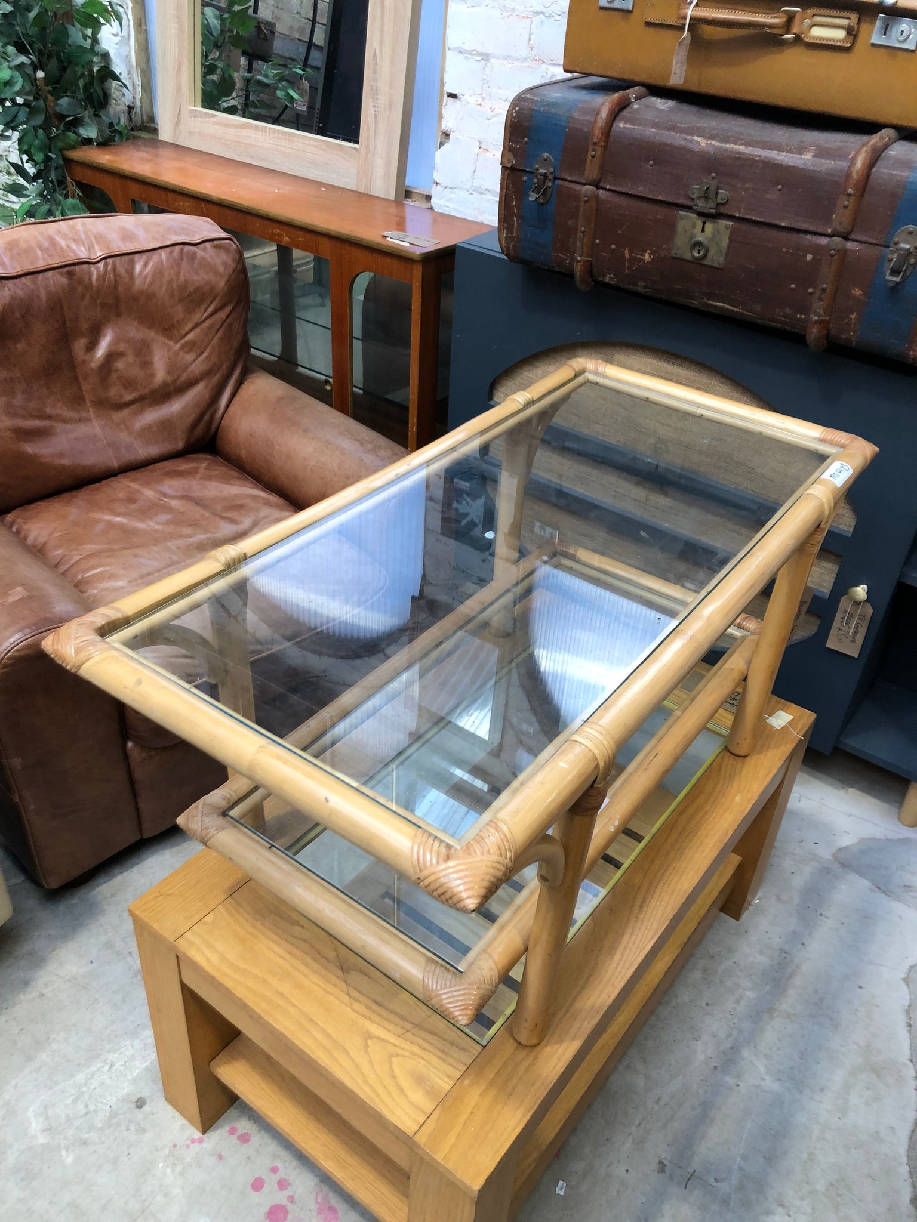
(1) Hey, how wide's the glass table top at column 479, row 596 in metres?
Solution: 0.40 metres
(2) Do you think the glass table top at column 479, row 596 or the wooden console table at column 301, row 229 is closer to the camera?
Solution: the glass table top
